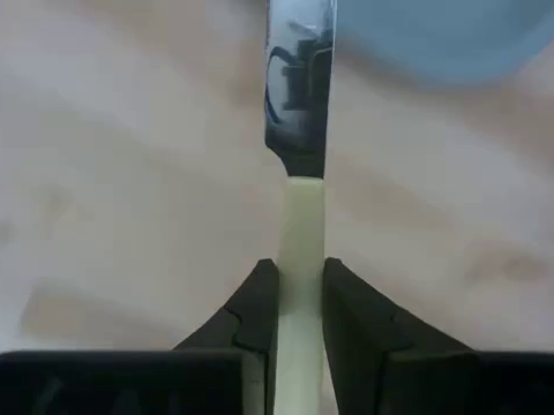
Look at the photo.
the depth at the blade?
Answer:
3.4 inches
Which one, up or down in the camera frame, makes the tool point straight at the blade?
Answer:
up
